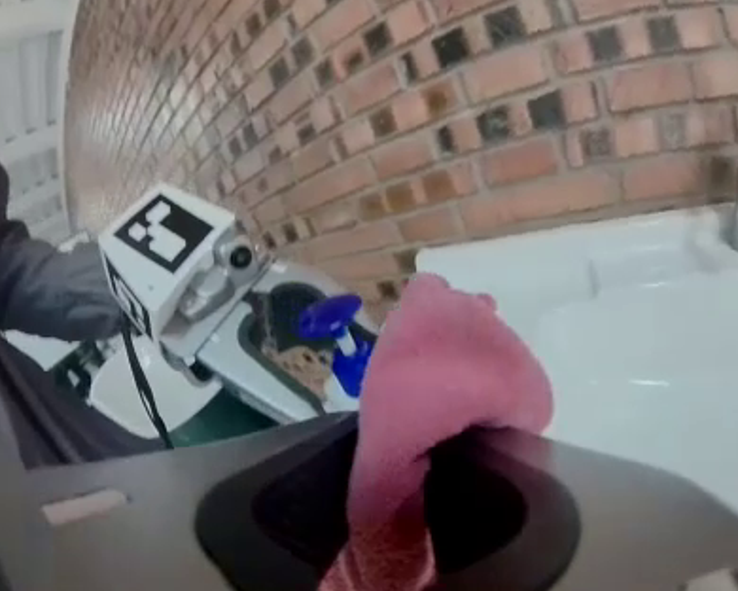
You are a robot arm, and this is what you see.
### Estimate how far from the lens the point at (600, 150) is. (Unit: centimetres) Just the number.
28.4

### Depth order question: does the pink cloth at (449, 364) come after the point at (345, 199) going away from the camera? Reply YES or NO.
NO

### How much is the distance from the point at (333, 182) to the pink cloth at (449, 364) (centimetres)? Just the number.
52.2

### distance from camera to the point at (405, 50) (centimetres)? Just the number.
33.3

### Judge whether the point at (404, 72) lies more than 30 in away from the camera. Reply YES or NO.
NO

